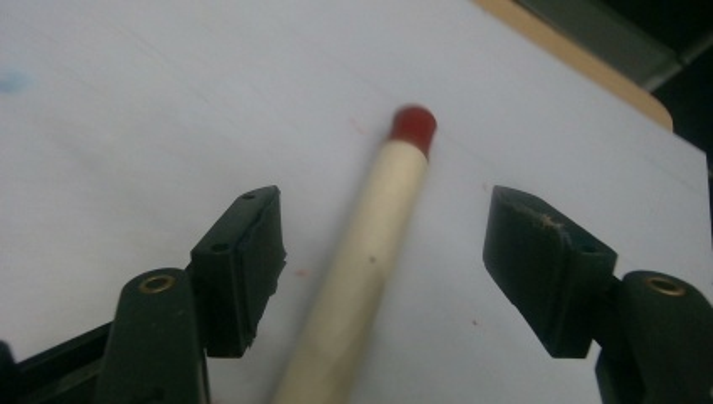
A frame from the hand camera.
By how much does the camera's distance to the point at (433, 221) exceed its distance to the point at (305, 241) (millimeters)? A rough figure will do.
Answer:
25 mm
Range to the point at (501, 100) (millimeters)? A rough figure will do.
Answer:
239 mm
What's the distance to the point at (582, 86) from the camera position (millimeters)? A rough figure will do.
Answer:
282 mm
The point at (335, 231) is less than 300 mm from camera, true? (yes/no)
Answer:
Yes
Depth estimate for the point at (325, 260), please. Give it in millimeters. A rough figure will do.
Answer:
145 mm
